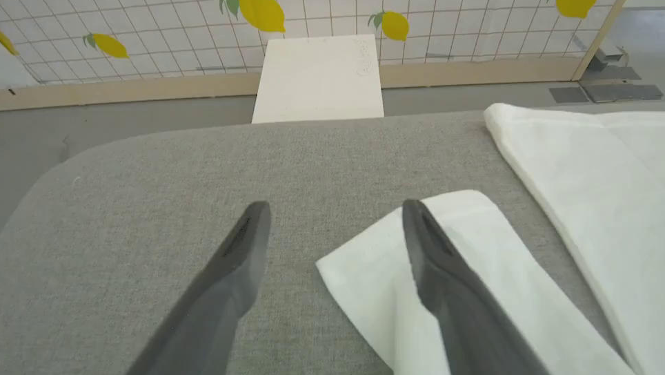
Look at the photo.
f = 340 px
Which is more close to camera, the surface at (583, 27) or the surface at (215, 332)?
Answer:
Checking the surface at (583, 27) against the surface at (215, 332), the one with less depth is the surface at (215, 332).
Say how far the cuff at (365, 268) is from the surface at (367, 282).
Answer:
The direct distance between the cuff at (365, 268) and the surface at (367, 282) works out to 0.8 centimetres.
Is the surface at (12, 142) more in the foreground than the surface at (367, 282)? Reply YES or NO.
Answer:
NO.
What distance separates the cuff at (365, 268) from the camera?
Answer:
The depth of the cuff at (365, 268) is 18.3 centimetres.
closest to cam between the surface at (636, 356) and the surface at (53, 161)?
Answer:
Between the surface at (636, 356) and the surface at (53, 161), the one closer to the camera is the surface at (636, 356).
